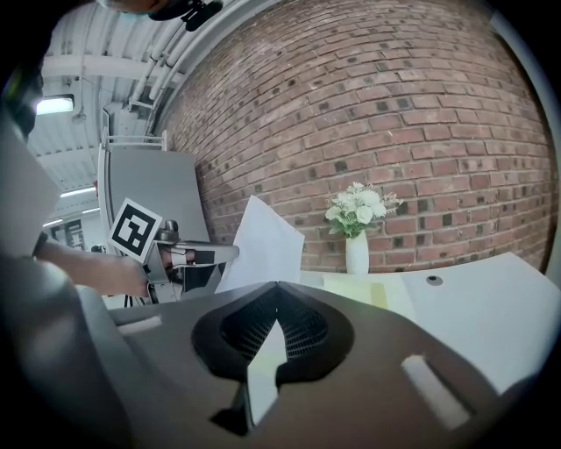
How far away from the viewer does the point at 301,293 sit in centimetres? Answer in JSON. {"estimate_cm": 8.3}
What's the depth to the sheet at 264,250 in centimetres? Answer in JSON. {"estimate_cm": 25.4}
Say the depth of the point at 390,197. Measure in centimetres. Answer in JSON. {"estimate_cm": 35.3}
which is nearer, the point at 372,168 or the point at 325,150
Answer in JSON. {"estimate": "point at 372,168"}
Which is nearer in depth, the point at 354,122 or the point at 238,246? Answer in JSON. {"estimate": "point at 238,246"}
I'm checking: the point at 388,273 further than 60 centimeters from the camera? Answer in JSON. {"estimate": false}
